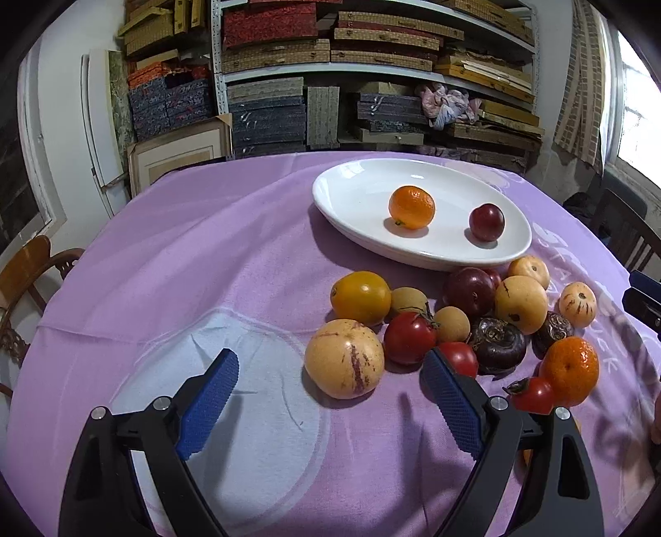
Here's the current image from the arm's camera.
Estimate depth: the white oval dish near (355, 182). 0.32 m.
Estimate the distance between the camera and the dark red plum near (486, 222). 0.21 m.
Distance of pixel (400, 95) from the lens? 1.05 m.
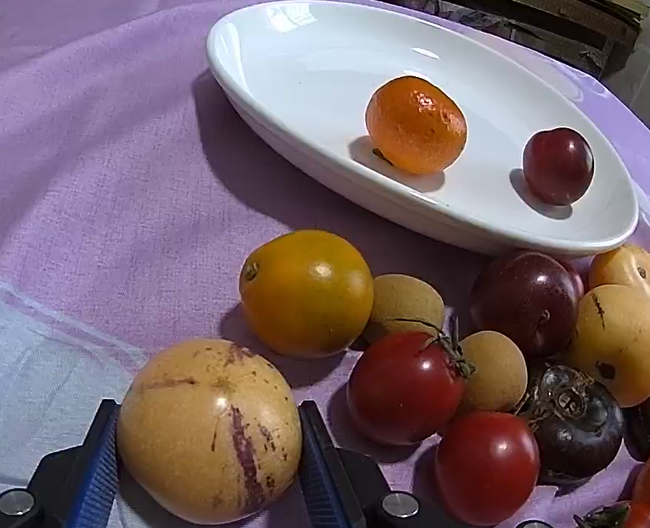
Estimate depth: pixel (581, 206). 0.24 m.
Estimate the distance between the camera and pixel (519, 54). 0.51 m.
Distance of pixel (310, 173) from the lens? 0.18 m.
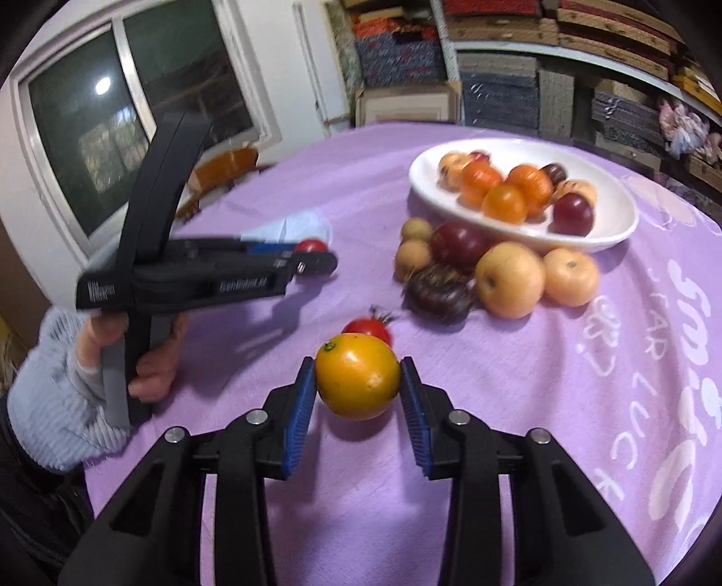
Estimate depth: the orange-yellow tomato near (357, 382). 0.11 m.
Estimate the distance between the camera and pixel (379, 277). 0.21 m.
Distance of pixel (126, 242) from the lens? 0.10 m.
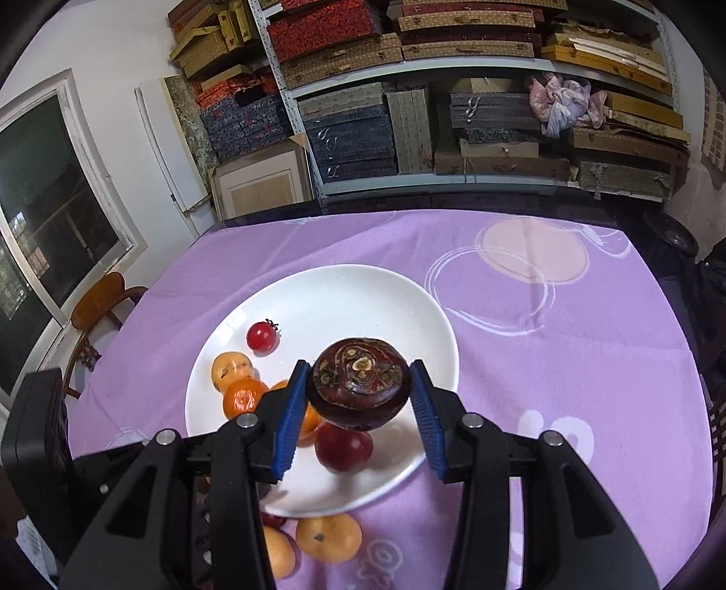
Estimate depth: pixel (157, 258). 1.16 m.
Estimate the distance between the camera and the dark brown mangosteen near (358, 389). 0.10 m.
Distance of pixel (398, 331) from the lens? 0.26 m.
